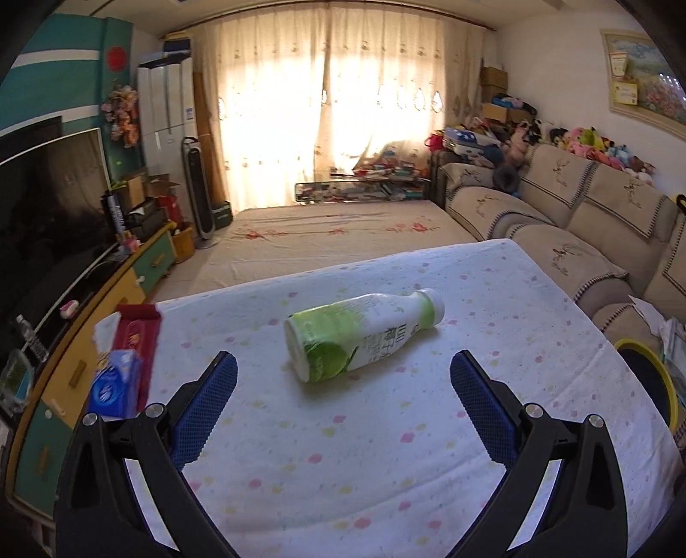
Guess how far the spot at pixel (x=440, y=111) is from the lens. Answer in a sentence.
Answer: Seen from the camera, the spot at pixel (x=440, y=111) lies at a depth of 2.145 m.
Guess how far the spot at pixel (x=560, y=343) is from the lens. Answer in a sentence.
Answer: Seen from the camera, the spot at pixel (x=560, y=343) lies at a depth of 0.222 m.
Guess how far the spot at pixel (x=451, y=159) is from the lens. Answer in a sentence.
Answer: Seen from the camera, the spot at pixel (x=451, y=159) lies at a depth of 1.929 m.
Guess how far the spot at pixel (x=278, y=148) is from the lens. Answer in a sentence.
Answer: Seen from the camera, the spot at pixel (x=278, y=148) lies at a depth of 2.279 m.
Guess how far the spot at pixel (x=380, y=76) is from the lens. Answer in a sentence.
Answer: Seen from the camera, the spot at pixel (x=380, y=76) lies at a depth of 1.933 m.
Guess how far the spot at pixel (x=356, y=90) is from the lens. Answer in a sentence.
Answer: Seen from the camera, the spot at pixel (x=356, y=90) lies at a depth of 2.019 m.
